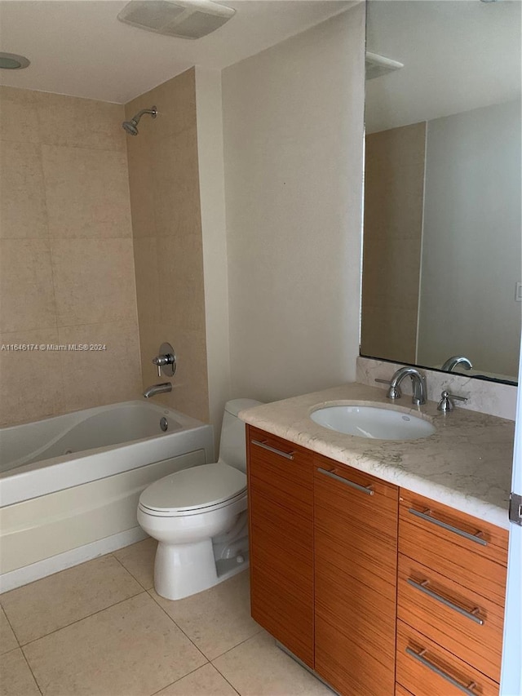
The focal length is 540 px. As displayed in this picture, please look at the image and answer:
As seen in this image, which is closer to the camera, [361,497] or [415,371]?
[361,497]

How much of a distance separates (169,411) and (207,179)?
4.42 ft

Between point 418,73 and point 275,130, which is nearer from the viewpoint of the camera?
point 418,73

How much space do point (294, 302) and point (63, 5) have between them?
145 centimetres

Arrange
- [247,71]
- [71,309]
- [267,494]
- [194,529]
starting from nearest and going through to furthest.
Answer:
[267,494] < [194,529] < [247,71] < [71,309]

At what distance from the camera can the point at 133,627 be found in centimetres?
210

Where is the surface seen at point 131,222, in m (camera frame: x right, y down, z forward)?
(-0.82, -0.80, 3.41)

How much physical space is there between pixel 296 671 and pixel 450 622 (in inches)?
32.0

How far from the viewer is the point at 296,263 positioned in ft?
7.97

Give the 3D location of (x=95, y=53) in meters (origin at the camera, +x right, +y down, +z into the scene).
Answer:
(-0.75, -1.33, 2.42)

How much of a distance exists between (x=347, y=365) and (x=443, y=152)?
88 centimetres

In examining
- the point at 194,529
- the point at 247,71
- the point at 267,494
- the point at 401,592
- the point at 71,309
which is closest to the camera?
the point at 401,592

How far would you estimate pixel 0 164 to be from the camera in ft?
9.60

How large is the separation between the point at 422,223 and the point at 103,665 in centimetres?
194

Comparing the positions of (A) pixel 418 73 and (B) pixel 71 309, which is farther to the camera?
(B) pixel 71 309

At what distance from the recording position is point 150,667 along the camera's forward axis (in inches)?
74.3

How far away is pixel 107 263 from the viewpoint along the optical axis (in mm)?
3352

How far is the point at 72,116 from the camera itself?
3.12 metres

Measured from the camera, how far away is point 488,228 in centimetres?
170

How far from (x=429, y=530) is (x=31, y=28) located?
232cm

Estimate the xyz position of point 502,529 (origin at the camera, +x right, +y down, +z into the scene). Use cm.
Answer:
(50, 38, 112)

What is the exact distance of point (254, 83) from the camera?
8.31 feet

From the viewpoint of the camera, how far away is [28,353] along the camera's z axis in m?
3.12
